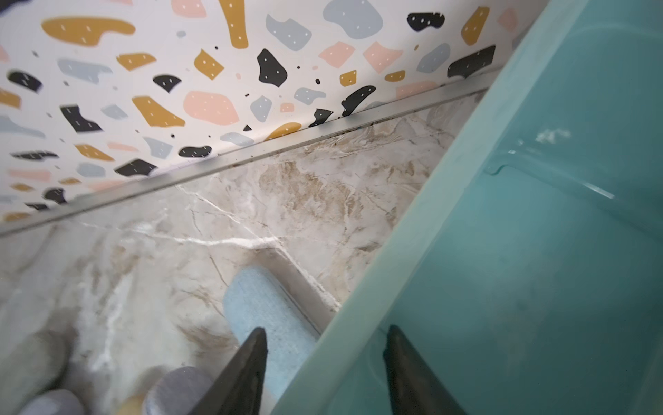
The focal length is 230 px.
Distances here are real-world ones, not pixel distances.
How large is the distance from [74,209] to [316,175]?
0.39 m

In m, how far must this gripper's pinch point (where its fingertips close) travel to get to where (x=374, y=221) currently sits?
0.18

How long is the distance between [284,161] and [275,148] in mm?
31

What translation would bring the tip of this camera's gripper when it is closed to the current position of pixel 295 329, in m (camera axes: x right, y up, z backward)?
(-0.029, -0.053, -0.116)

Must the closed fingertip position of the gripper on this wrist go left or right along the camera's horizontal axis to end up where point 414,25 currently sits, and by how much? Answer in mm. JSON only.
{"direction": "right", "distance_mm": 88}

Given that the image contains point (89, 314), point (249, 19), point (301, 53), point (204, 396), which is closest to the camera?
point (204, 396)

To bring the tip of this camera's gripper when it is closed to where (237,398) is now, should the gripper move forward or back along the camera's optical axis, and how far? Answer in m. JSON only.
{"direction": "back", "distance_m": 0.030}

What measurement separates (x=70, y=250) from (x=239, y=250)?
10.66 inches

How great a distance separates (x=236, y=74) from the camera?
250mm

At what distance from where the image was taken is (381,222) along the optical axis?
261 millimetres

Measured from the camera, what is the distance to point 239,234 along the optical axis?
29.2 cm

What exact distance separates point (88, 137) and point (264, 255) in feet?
0.85

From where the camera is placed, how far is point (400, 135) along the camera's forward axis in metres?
0.29

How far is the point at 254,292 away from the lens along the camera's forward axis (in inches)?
9.03

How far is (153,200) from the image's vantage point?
33.5cm

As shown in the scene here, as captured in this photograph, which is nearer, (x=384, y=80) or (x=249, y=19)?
(x=249, y=19)

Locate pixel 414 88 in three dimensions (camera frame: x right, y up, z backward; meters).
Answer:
(0.115, 0.144, -0.304)

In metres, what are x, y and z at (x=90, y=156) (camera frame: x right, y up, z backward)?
(-0.322, 0.064, -0.316)

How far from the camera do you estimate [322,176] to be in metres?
0.29

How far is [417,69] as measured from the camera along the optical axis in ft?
0.92

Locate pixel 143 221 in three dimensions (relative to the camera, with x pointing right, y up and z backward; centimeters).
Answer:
(-25.8, -1.9, -32.7)

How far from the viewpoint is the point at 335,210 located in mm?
276

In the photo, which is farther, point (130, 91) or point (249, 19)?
point (130, 91)

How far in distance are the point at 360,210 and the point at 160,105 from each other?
0.843 feet

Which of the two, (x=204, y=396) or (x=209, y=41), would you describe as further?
(x=209, y=41)

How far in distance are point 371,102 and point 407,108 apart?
0.159ft

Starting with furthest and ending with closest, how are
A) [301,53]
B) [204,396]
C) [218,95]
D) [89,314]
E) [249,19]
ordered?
[89,314] > [218,95] > [301,53] > [249,19] > [204,396]
